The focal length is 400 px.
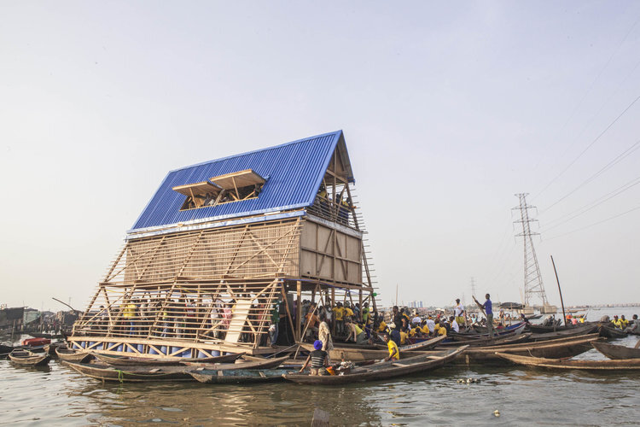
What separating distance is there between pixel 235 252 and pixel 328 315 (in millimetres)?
5553

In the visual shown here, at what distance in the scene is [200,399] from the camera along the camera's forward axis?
1113cm

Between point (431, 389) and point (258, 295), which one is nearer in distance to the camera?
point (431, 389)

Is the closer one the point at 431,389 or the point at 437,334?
the point at 431,389

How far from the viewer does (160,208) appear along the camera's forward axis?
2562cm

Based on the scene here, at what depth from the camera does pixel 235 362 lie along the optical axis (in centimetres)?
1462

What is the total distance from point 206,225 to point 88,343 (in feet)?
28.2

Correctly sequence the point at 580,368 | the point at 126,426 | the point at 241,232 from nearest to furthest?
the point at 126,426 → the point at 580,368 → the point at 241,232

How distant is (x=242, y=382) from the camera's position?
12812 mm

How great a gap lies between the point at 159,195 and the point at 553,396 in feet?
80.5

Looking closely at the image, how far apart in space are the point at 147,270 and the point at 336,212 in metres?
11.3

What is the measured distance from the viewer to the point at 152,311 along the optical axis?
18781 mm

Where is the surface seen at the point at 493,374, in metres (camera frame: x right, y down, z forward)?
(6.26, 5.80, 14.40)

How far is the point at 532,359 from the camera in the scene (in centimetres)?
1455

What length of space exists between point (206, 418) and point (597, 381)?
11.6 m

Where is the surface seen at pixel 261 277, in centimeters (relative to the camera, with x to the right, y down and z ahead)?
(-254, 280, 1738)

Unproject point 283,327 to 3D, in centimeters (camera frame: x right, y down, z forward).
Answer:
(-167, 525, 1842)

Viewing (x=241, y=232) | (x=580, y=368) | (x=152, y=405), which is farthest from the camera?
(x=241, y=232)

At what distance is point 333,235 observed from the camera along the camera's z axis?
2148 centimetres

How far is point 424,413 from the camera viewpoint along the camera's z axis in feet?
30.6

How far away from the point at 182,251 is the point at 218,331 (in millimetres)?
6436

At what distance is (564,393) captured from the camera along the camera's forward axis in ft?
35.7

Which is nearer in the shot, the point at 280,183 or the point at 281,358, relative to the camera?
the point at 281,358
